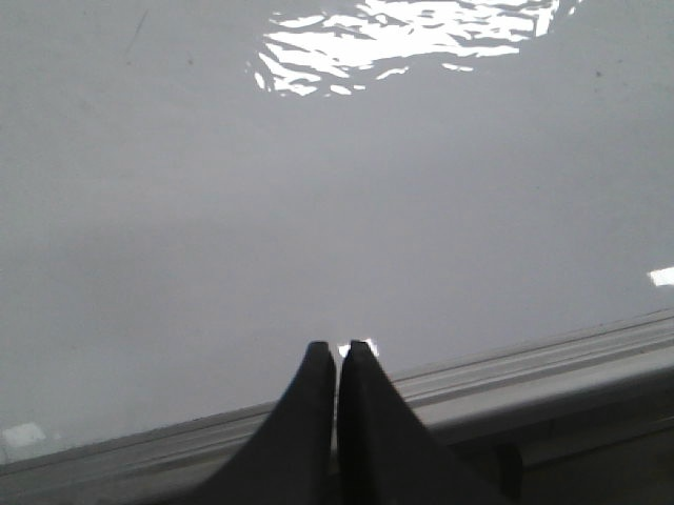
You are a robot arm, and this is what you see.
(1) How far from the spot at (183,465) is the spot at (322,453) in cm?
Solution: 9.7 centimetres
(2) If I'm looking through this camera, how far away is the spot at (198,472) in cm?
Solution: 15.1 centimetres
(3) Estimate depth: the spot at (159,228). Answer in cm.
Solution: 16.9 centimetres
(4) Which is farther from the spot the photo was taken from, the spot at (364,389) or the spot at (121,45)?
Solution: the spot at (121,45)
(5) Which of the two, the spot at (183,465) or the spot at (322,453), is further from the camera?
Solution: the spot at (183,465)
